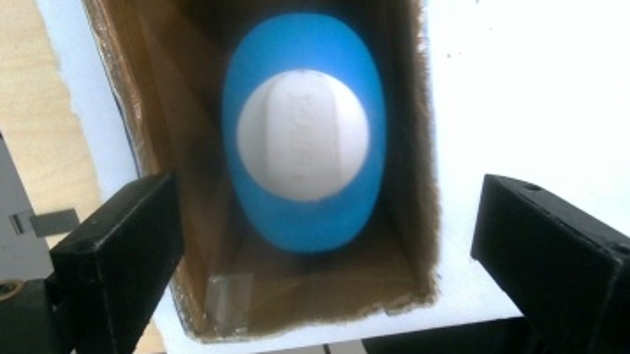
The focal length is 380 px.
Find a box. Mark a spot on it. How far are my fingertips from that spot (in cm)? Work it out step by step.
Where the fingertips would meet: pixel (323, 207), depth ≈ 11.4 cm
Box: pixel (173, 18), depth ≈ 17.6 cm
Forward = object depth − fingertip depth = 17.6 − 11.4 = 6.2 cm
Right of the fingertips ≈ -6.4 cm
Down from the fingertips ≈ -8.3 cm
Distance = √(forward² + right² + down²) = √(6.2² + (-6.4)² + (-8.3)²) = 12.2 cm
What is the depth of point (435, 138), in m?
0.28
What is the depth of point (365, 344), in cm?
50.9
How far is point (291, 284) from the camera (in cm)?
17.0
